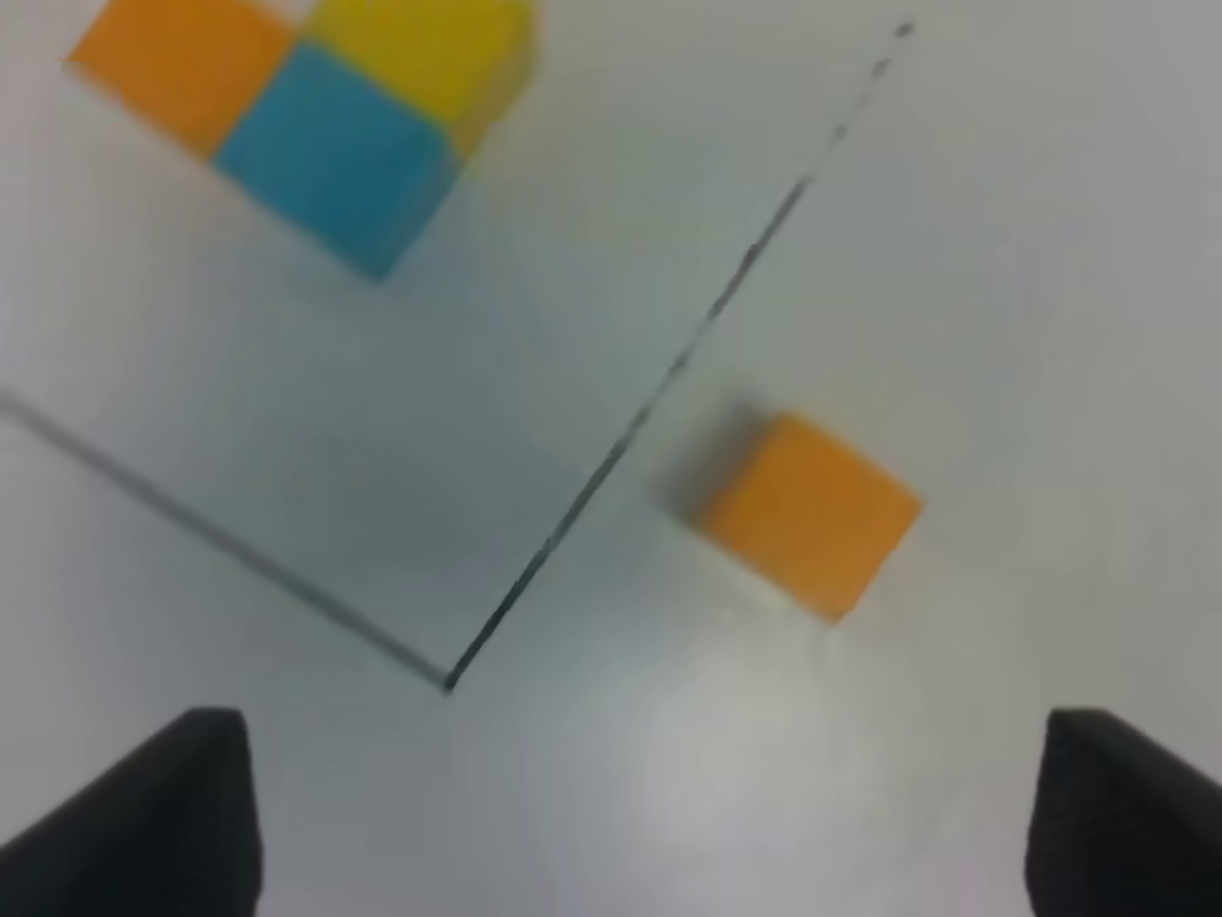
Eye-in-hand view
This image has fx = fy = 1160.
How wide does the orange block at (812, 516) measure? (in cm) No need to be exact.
Approximately 4cm.
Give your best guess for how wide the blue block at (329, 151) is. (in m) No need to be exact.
Approximately 0.05m.
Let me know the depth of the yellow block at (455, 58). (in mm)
Approximately 315mm.
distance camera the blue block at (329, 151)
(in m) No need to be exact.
Approximately 0.31m.
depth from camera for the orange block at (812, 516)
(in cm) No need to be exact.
Approximately 30cm.
